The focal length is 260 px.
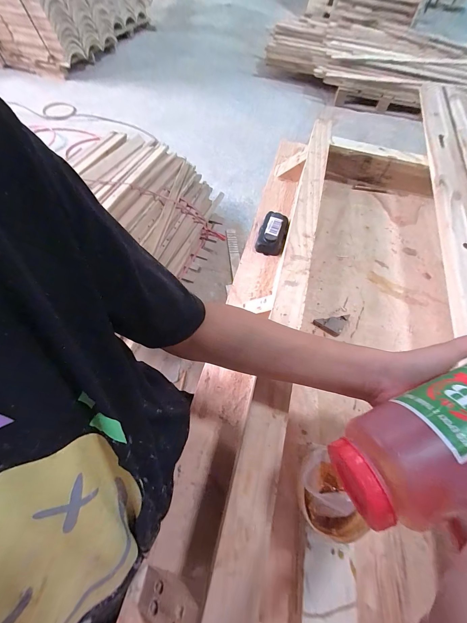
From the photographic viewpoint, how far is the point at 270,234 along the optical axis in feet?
1.66

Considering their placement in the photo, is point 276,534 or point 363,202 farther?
point 363,202

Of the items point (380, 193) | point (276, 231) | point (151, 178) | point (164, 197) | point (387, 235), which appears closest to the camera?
point (276, 231)

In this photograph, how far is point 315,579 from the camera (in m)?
0.26

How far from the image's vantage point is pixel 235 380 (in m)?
0.38

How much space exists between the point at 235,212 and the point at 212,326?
1.62 meters

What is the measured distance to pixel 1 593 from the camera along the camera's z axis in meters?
0.14

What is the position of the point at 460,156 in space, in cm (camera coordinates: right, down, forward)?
(48.9, -33.3, 55.6)

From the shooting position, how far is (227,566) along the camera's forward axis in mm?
223

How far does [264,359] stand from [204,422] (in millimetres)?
153

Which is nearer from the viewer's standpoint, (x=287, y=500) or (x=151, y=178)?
(x=287, y=500)

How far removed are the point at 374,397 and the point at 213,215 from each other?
1.45 metres

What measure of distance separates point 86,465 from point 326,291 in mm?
428

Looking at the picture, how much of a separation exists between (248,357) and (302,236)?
0.28 metres

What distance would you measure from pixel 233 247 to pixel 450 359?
1.47 meters

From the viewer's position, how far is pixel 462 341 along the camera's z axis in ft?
0.77

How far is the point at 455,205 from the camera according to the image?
482mm

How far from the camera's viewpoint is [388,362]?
0.774ft

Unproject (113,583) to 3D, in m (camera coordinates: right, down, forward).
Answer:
(-0.100, 0.228, 0.210)

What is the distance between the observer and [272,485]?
0.25m

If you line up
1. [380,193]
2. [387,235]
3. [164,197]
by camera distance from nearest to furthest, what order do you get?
1. [387,235]
2. [380,193]
3. [164,197]

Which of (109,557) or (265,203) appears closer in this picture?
(109,557)

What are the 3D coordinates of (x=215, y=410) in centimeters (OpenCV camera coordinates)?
(-2.4, 13.9, 35.5)
